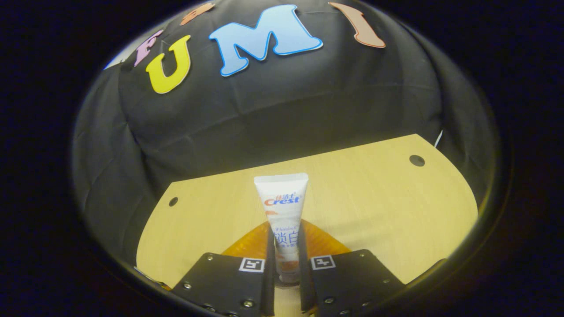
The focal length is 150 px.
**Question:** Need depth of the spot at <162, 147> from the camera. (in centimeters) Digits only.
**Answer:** 59.6

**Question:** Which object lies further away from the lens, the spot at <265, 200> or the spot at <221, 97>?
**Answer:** spot at <221, 97>

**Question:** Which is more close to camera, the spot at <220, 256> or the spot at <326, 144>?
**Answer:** spot at <220, 256>

